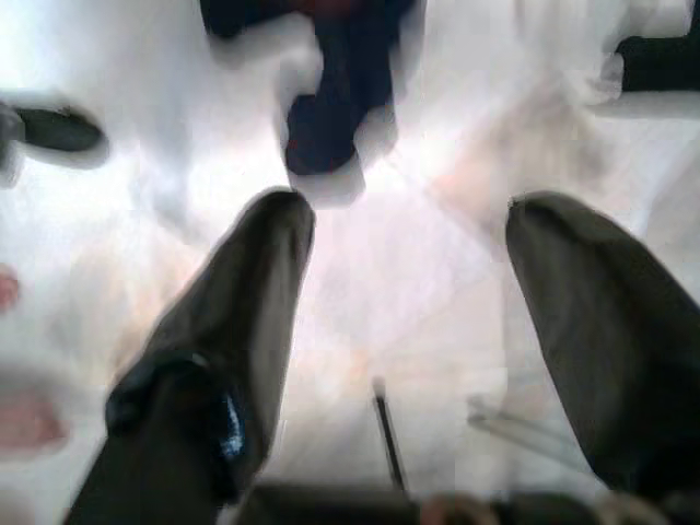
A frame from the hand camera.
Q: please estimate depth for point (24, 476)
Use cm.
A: 83.8 centimetres
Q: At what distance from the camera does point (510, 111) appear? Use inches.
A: 25.8 inches
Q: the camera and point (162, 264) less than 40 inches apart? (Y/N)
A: Y
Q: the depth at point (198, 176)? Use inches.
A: 25.5 inches
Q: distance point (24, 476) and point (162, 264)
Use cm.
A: 54.2 centimetres
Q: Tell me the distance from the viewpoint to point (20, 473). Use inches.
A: 32.9 inches
